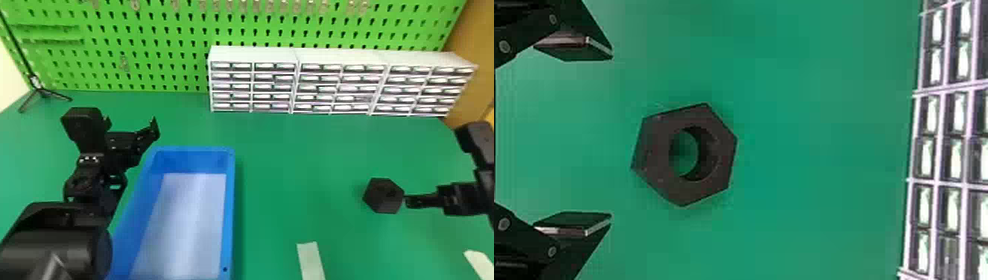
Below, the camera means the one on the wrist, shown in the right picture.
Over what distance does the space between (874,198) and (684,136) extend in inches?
13.79

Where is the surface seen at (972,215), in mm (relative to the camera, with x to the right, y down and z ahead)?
(357, 117, 448)

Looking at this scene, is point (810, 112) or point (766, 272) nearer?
point (766, 272)

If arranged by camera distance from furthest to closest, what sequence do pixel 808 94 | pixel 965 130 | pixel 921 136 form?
pixel 921 136
pixel 965 130
pixel 808 94

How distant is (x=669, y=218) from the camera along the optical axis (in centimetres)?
30.8

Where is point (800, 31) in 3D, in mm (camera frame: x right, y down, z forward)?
(83, -152, 407)

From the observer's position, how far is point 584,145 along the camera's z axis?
0.269 meters

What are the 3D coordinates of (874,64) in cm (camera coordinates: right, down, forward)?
(22.9, -13.0, 49.6)

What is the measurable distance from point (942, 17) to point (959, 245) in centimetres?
40.5

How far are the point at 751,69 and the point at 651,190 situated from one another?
0.607 feet

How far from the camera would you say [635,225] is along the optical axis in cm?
29.1

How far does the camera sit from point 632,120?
0.953 feet

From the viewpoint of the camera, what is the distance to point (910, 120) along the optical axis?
54.9cm

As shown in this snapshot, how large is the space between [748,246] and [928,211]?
0.342 meters

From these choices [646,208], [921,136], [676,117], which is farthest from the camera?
[921,136]

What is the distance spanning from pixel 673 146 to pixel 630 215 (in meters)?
0.081

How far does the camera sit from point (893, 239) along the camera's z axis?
51.6 centimetres

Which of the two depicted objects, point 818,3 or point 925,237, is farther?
point 925,237

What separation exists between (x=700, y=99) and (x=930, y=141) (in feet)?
1.392

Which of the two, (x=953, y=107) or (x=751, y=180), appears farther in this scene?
(x=953, y=107)

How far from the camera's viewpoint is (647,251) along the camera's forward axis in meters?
0.297

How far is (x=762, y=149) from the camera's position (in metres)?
0.370

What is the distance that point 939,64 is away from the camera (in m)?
0.527
